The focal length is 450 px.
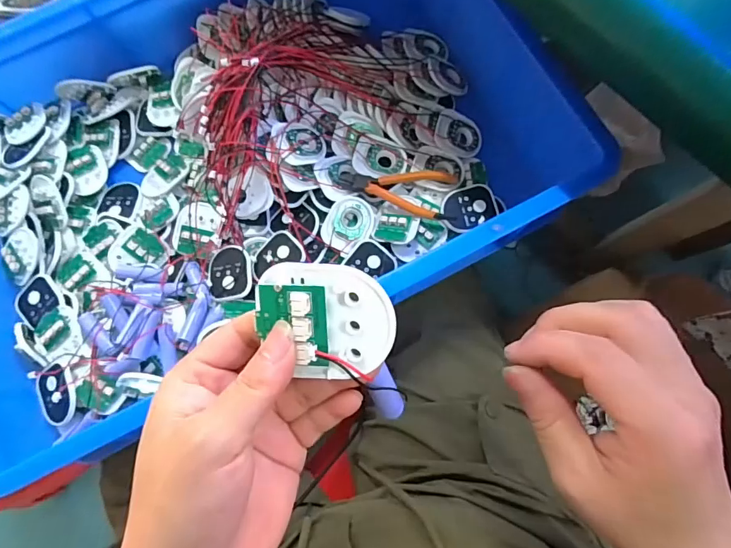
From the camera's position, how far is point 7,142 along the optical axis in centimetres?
49.3

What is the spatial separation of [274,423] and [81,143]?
0.469 m

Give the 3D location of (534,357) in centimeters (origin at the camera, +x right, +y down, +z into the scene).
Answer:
(6.9, 3.4, 18.4)

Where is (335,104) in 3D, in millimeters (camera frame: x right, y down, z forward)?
(-32, -182, 486)

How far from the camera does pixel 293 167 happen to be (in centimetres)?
46.0

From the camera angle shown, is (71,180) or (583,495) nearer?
(583,495)

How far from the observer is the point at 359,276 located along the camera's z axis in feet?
0.591

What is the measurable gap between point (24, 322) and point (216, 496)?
41.4 cm

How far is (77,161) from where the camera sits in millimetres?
505

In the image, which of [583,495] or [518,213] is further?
[518,213]

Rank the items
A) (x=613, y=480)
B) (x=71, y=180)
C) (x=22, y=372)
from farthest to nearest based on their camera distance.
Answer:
1. (x=71, y=180)
2. (x=22, y=372)
3. (x=613, y=480)

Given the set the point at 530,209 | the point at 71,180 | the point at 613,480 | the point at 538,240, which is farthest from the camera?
the point at 538,240

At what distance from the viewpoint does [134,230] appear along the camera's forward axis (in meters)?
0.471

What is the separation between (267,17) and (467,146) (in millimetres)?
270

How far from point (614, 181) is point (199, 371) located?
96.1 cm

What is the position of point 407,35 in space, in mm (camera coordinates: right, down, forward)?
(50, -279, 529)

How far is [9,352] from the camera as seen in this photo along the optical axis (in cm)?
42.8

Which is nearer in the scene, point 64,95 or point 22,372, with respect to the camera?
point 22,372

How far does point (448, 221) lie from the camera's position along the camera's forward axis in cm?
47.1

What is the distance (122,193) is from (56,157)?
74 millimetres

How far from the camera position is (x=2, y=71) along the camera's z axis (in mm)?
470

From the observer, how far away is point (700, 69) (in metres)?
0.274

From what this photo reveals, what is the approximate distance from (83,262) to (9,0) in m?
0.302
